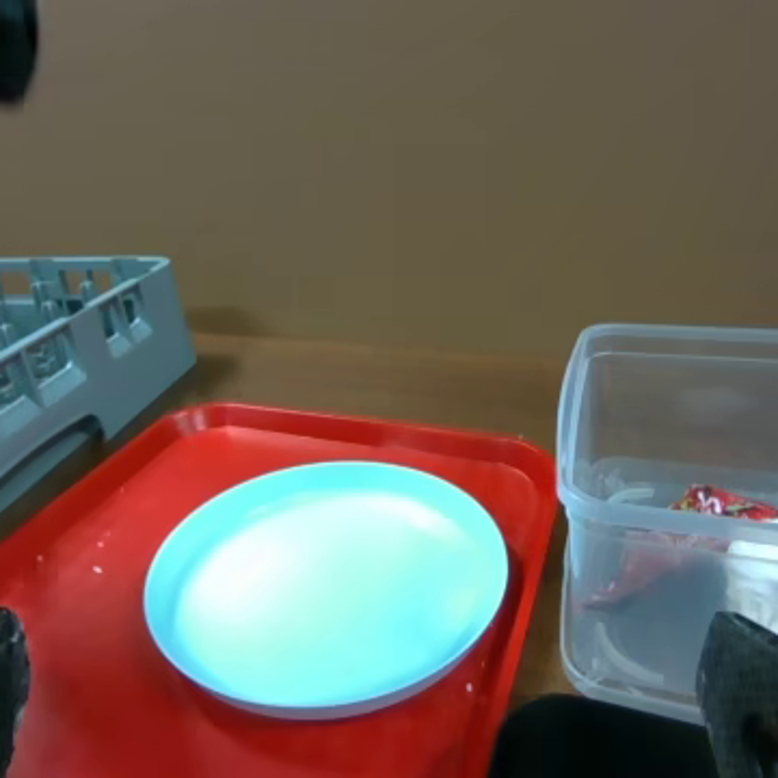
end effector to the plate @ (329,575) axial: 228 millimetres.
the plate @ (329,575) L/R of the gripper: Left.
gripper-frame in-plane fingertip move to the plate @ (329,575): Left 20 millimetres, down 177 millimetres.
